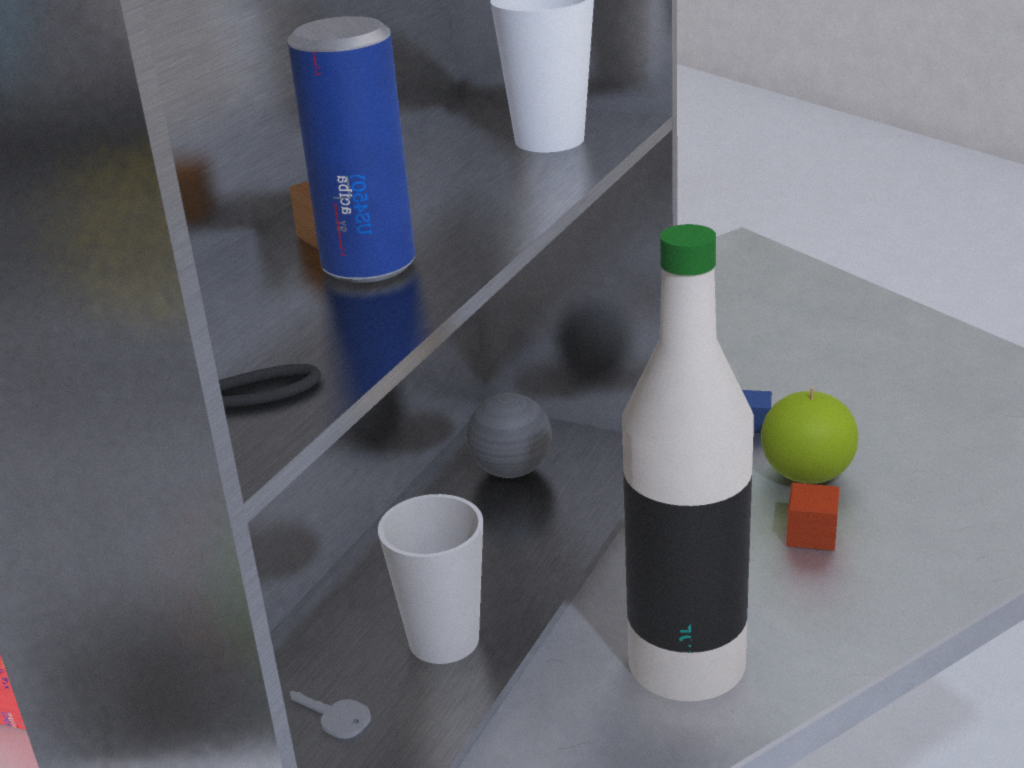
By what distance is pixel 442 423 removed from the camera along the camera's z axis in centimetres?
106.6

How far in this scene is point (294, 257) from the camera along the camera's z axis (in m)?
0.753

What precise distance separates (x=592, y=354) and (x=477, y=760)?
1.236ft

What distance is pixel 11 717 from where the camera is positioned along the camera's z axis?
83.3cm

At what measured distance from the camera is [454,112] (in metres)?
0.964

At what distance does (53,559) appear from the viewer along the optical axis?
602mm

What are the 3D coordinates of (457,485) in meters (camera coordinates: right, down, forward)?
(-0.043, 0.080, 1.027)

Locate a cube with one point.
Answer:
(812, 516)

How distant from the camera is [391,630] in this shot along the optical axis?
2.892 ft

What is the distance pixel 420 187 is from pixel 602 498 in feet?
0.977

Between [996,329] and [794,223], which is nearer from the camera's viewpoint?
[996,329]

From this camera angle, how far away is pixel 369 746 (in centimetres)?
79.0

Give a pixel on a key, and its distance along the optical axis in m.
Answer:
(338,715), 0.810 m

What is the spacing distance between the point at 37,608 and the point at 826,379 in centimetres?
73.6

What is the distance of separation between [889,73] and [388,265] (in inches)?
158.00

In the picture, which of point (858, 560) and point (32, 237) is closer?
point (32, 237)

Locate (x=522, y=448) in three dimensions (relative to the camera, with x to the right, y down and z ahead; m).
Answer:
(0.008, 0.049, 0.993)

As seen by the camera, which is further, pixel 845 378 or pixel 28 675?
pixel 845 378

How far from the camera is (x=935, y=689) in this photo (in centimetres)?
212.6
